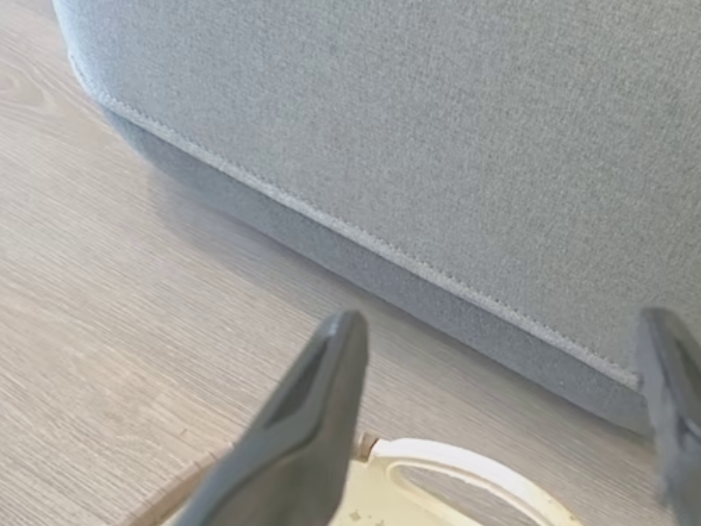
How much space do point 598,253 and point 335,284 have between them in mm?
264

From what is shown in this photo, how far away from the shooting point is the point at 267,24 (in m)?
0.39

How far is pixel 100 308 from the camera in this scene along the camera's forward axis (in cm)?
53.4

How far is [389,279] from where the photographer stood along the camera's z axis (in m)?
0.46

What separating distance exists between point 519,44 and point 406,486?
0.661 ft

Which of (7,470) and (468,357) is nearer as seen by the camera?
(7,470)

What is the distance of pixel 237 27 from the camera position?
40.1 cm

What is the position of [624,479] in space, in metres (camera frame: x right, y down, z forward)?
(0.187, 0.152, 0.452)

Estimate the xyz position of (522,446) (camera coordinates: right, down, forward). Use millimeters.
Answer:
(117, 129, 467)

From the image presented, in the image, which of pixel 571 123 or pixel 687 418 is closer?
pixel 687 418

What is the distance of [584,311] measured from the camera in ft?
1.18

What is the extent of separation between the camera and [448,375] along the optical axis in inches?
19.96

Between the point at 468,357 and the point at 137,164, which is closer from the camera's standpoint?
the point at 468,357

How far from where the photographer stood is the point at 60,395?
0.48m

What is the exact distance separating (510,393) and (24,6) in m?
0.67

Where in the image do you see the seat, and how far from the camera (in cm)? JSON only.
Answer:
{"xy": [526, 46], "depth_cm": 30.2}

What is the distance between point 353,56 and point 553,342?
192mm

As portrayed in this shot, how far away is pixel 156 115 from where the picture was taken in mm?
490
